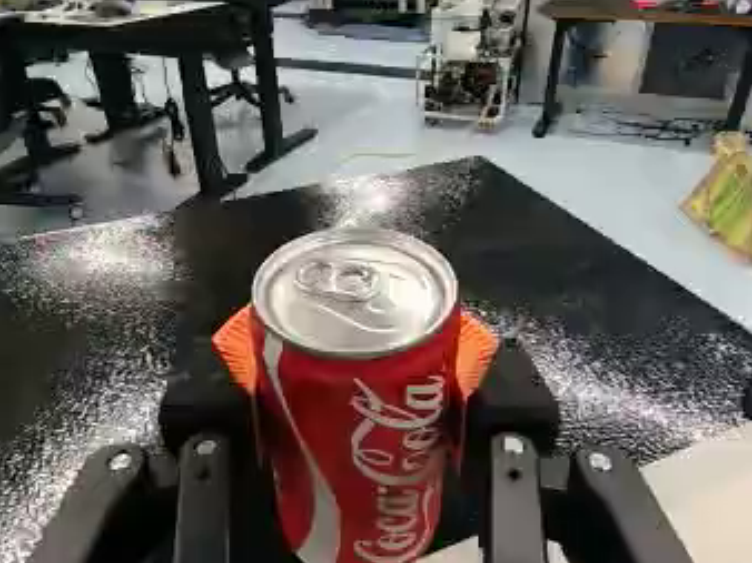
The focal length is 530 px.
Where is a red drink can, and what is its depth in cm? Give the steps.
Pixel: (372, 455)
Edge pixels: (259, 406), (446, 406)
Span in pixels = 446 - 259 = 187 px
True span ~ 4.8 cm
Distance from the camera = focal length * true span / span in pixels = 530 * 4.8 / 187 = 13.6 cm
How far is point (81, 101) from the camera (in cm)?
353.1
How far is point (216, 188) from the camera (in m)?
2.245
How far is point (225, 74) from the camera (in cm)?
404.9
